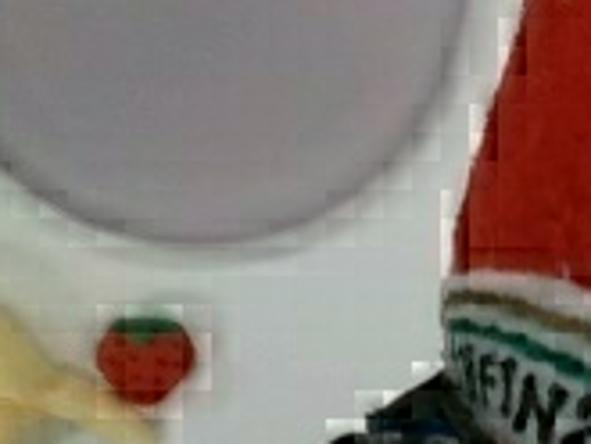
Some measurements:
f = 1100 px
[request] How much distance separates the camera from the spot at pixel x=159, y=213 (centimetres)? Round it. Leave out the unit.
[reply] 50
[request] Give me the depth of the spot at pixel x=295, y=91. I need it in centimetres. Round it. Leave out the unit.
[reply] 49
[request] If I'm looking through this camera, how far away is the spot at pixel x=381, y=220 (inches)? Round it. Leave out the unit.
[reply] 19
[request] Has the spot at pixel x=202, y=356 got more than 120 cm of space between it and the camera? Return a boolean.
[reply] False
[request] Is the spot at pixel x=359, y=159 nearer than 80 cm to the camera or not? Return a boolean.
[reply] True
